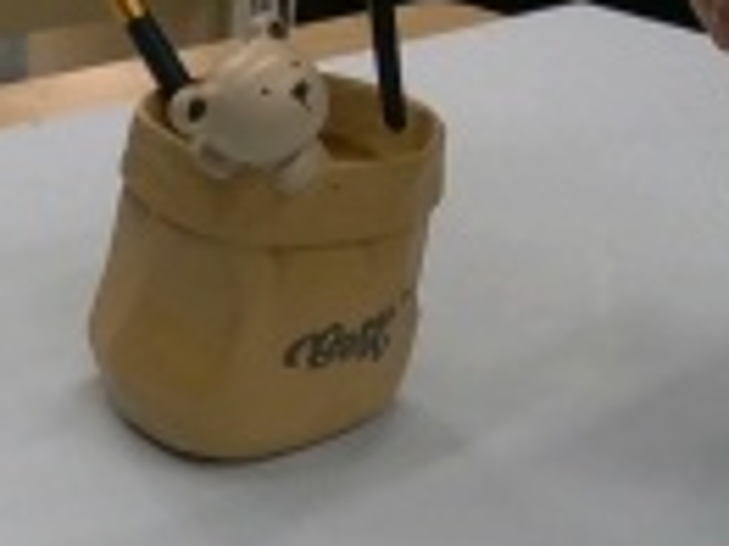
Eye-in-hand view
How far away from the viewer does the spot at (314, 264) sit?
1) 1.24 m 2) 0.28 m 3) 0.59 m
2
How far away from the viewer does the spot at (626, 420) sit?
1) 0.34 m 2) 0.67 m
1
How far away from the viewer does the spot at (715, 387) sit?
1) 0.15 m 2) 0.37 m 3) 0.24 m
2
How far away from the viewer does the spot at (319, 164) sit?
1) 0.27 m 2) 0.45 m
1
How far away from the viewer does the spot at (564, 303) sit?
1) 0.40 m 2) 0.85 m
1
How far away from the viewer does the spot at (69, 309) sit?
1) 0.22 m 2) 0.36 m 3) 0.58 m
2
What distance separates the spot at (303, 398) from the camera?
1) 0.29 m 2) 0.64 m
1
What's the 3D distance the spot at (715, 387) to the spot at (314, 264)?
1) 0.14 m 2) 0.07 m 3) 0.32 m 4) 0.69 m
1
